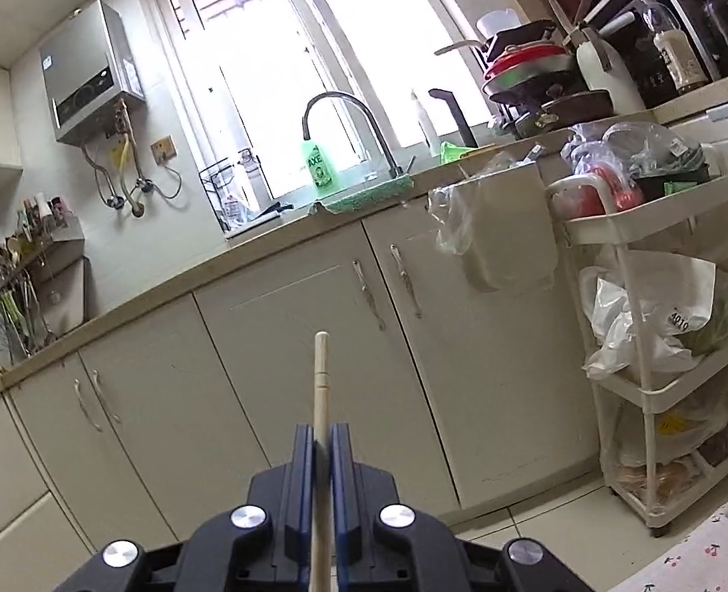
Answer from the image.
Please determine how far apart point (x=226, y=294) and point (x=53, y=445) are. (Unit: millimetres) Just the number. -> 742
Point (x=153, y=442) vs point (x=10, y=150), which is nearer the lens? -> point (x=153, y=442)
Where in the image can you see the white trolley? -> (x=653, y=358)
